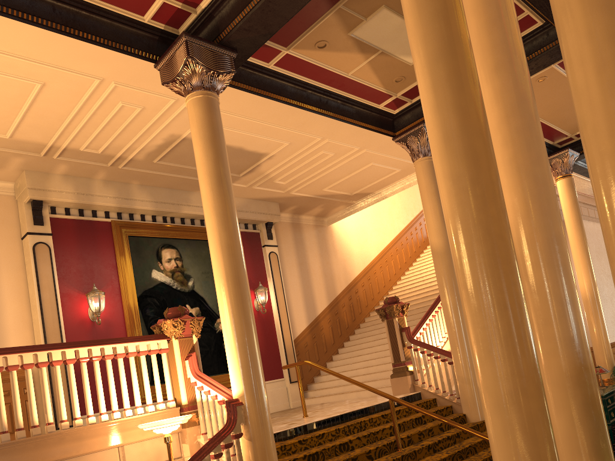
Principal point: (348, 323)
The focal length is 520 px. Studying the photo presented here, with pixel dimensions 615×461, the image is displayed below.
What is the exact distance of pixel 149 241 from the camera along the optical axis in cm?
1018

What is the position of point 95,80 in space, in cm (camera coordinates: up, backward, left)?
(305, -655, 322)

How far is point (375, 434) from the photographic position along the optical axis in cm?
729

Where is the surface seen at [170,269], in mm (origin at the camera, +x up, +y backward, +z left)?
(1081, -10395, 3554)

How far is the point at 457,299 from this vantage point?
28.0ft

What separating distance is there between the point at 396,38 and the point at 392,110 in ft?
6.22

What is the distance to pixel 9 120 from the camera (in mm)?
7051

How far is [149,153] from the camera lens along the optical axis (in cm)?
870

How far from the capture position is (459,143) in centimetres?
291

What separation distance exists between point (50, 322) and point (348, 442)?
17.8ft

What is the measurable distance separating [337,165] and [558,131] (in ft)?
15.3

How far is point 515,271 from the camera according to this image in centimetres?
288

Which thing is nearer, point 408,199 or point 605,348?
point 605,348

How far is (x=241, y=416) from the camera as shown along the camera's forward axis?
17.4 ft

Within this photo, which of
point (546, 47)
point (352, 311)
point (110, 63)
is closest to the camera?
point (110, 63)

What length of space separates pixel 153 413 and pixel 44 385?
1.15 m

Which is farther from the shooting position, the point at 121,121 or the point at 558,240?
the point at 121,121

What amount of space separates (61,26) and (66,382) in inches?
216

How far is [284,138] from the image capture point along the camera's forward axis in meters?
9.13

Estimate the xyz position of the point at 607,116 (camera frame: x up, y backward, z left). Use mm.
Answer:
(941, -2375, -1164)

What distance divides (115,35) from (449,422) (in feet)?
18.9

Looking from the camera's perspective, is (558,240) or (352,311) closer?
(558,240)

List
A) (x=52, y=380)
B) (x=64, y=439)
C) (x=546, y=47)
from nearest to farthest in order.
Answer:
1. (x=64, y=439)
2. (x=546, y=47)
3. (x=52, y=380)
